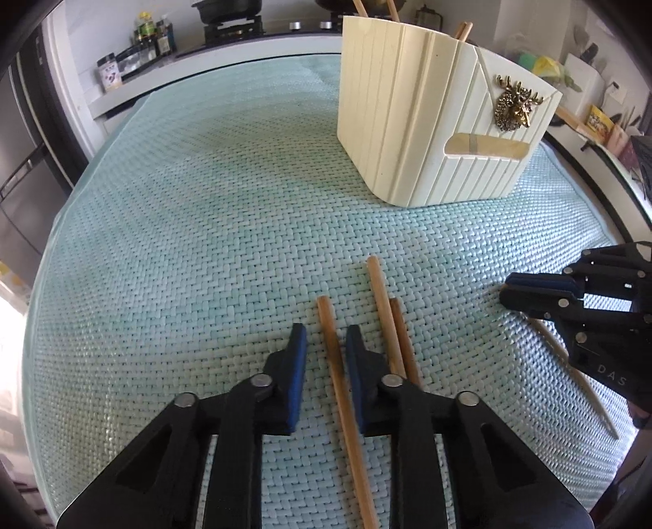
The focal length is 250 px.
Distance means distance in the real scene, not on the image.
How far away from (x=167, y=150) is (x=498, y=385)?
1.191 feet

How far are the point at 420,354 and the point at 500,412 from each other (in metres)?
0.07

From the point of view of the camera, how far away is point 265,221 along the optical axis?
0.545ft

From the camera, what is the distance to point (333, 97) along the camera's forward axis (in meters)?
0.29

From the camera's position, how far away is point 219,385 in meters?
0.11

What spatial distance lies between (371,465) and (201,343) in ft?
0.36

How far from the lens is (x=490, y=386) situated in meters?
0.11

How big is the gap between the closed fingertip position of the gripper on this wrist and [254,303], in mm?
42

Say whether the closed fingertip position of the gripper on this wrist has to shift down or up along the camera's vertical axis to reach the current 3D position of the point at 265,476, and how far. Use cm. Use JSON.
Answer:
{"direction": "down", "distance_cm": 6.5}

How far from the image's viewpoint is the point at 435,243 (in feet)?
0.52

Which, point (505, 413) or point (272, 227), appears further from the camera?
point (272, 227)

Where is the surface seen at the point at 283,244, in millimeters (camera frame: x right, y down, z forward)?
(-25, -15, 156)

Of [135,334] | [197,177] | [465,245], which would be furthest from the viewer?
[197,177]

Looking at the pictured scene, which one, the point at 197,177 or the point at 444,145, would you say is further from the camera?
the point at 197,177

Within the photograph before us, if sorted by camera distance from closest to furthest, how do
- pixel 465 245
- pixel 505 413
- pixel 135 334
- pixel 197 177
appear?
pixel 505 413, pixel 135 334, pixel 465 245, pixel 197 177

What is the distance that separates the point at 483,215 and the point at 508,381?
0.13 m

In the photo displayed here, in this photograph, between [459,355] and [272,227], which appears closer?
[459,355]

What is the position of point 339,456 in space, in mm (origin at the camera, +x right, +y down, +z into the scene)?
(7, 89, 95)

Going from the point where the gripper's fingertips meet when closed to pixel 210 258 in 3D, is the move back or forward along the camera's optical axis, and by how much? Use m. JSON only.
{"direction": "forward", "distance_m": 0.020}

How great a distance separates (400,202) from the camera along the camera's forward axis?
0.17m

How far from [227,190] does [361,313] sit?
0.14 meters

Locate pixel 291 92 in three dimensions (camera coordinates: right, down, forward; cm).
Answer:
(-4.8, -26.0, 30.0)

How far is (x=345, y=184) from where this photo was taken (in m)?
0.19

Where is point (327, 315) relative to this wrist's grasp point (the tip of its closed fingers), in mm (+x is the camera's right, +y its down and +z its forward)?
(2, -11, 0)

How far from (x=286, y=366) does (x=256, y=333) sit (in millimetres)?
46

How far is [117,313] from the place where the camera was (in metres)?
0.13

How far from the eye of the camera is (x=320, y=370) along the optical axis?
0.12 meters
